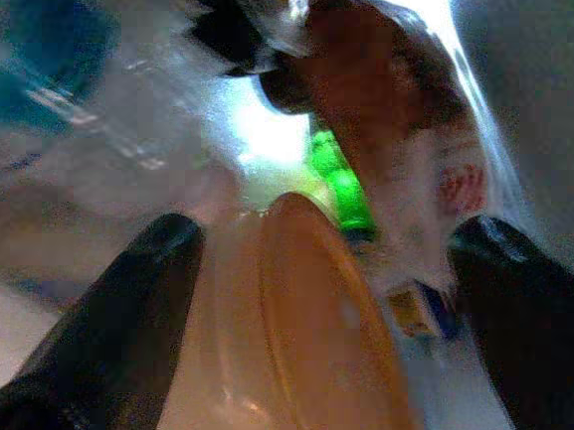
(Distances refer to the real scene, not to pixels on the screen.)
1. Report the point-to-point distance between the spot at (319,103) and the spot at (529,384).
Straight line: 314 mm.
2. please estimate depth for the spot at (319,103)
Approximately 355 mm.
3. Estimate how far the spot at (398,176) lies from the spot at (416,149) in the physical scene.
Close to 25 mm.
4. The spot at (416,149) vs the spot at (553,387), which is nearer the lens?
Going with the spot at (553,387).
